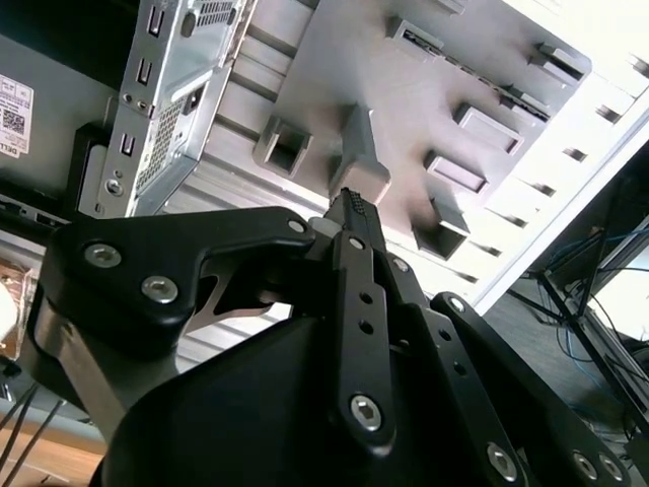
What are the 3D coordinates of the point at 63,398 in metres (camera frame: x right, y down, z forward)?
(-0.057, 0.035, 0.087)

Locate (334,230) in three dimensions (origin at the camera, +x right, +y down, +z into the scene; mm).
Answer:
(4, -3, 138)

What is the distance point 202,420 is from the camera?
6.0 cm

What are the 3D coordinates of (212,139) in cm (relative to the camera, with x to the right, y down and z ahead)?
(-10.2, -9.3, 37.0)

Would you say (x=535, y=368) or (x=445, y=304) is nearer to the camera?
(x=445, y=304)

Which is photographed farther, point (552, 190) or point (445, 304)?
point (552, 190)

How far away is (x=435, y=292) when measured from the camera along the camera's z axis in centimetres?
45.3

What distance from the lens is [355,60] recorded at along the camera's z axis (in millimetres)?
323

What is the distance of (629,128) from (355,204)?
0.332 meters

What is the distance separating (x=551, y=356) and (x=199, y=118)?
175.4 cm

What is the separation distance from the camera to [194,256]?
0.287ft

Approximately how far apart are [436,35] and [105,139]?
25.1 cm

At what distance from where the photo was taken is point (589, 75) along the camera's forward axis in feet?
1.074

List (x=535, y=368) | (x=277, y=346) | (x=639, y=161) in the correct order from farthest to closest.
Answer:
(x=535, y=368) → (x=639, y=161) → (x=277, y=346)

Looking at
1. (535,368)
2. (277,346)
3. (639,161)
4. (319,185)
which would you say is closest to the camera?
(277,346)

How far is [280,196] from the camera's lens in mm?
398

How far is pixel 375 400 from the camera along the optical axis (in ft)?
0.226

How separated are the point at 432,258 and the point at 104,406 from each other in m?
0.390

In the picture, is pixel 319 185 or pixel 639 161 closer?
pixel 319 185

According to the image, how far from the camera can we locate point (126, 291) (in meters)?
0.072

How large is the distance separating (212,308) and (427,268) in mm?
362

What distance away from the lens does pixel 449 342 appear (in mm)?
94
